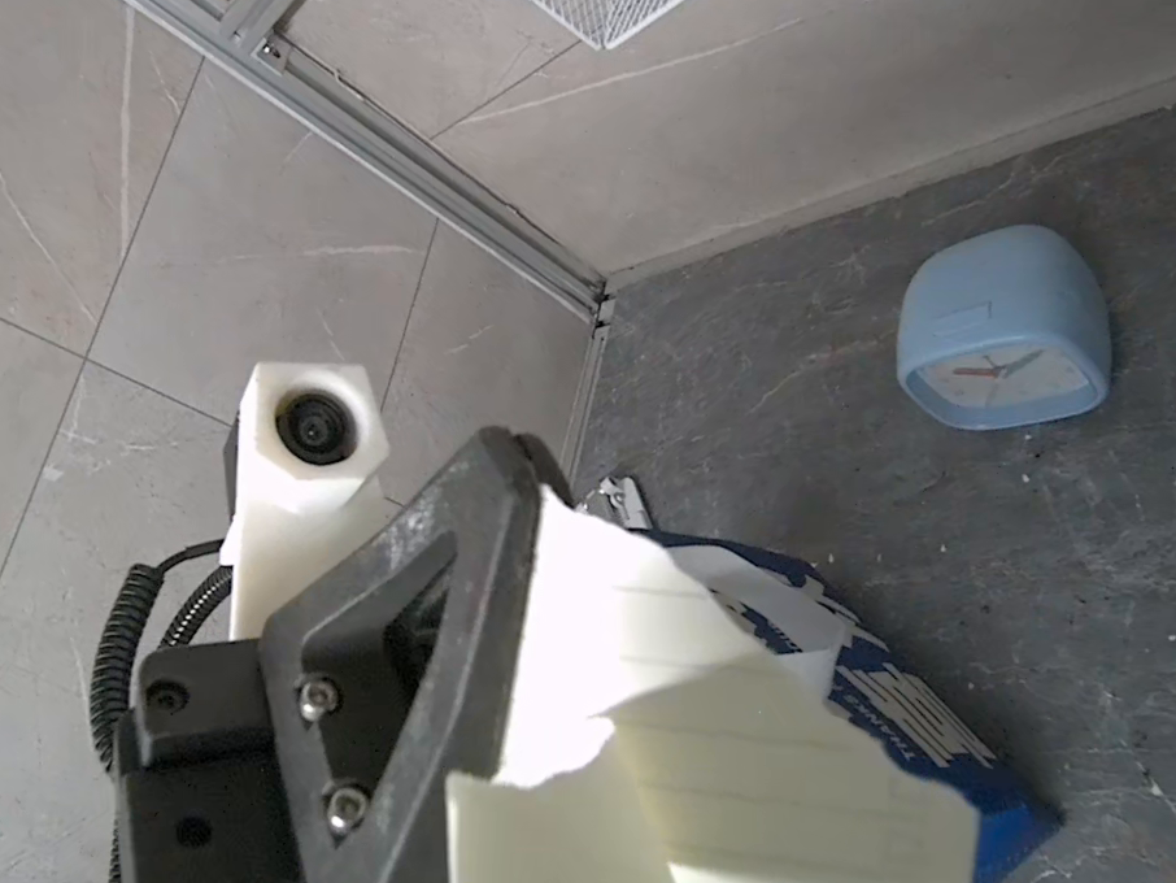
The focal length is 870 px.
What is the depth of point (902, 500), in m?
0.559
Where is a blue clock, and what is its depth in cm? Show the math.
Position in the image: (1004, 333)
Endpoints: (987, 234), (1014, 426)
Span in pixels = sqrt((1014 - 987)**2 + (426 - 234)**2) = 194 px
Actual span ~ 10.3 cm
Depth = focal length * actual span / span in pixels = 870 * 10.3 / 194 = 46.2 cm
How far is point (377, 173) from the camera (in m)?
0.810
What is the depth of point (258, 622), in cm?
20.3
